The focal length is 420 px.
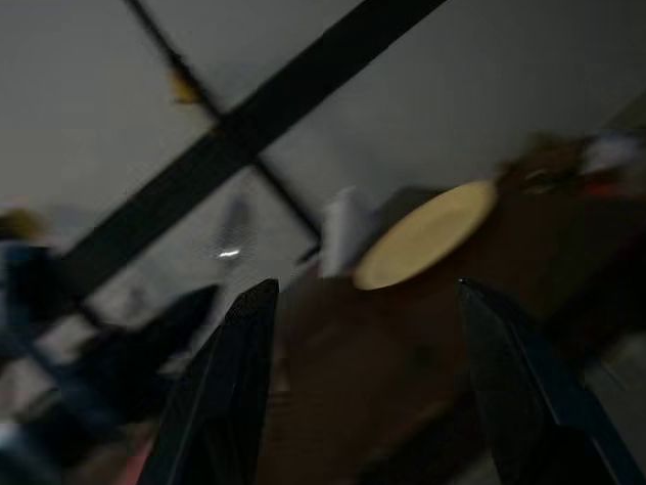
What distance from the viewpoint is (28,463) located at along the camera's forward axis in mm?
208

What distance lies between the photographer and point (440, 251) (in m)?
0.535

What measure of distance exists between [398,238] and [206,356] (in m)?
0.595

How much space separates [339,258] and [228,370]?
71.0 centimetres

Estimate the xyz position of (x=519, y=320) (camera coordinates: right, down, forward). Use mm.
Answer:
(41, 16, 87)

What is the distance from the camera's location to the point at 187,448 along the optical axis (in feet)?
0.205

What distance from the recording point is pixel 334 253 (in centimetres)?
79.7

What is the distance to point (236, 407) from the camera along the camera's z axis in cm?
7.1

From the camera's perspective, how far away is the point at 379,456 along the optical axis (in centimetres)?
32.4

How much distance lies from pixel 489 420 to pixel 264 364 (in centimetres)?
5.0

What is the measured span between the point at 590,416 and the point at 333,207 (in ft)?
2.443

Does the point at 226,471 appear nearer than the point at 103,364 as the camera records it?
Yes

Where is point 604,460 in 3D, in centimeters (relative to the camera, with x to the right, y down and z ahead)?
(4.1, 3.2, 6.2)

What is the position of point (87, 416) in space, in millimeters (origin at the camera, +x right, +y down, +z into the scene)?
(-126, 93, 225)

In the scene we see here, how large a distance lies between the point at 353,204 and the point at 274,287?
677mm

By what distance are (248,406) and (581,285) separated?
31.9cm

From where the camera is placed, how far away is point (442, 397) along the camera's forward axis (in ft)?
1.067

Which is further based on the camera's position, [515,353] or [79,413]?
[79,413]

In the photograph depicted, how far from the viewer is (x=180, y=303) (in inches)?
11.96

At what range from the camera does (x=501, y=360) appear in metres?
0.085
